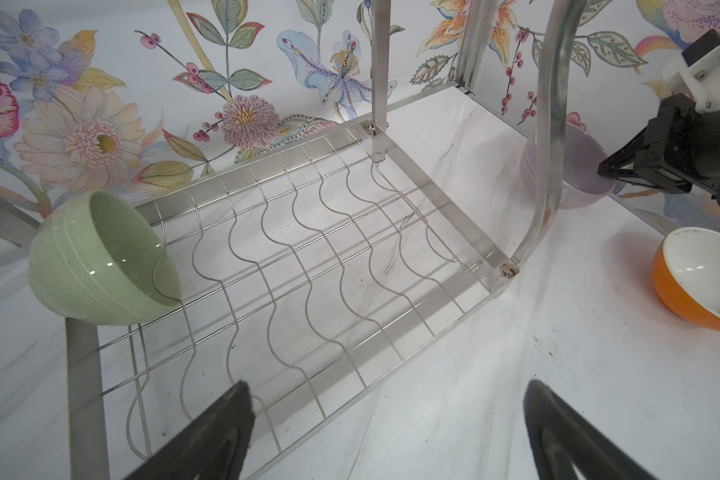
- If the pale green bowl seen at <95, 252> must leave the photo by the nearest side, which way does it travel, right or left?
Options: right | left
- left
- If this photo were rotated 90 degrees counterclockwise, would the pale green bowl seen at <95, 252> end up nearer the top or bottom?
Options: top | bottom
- bottom
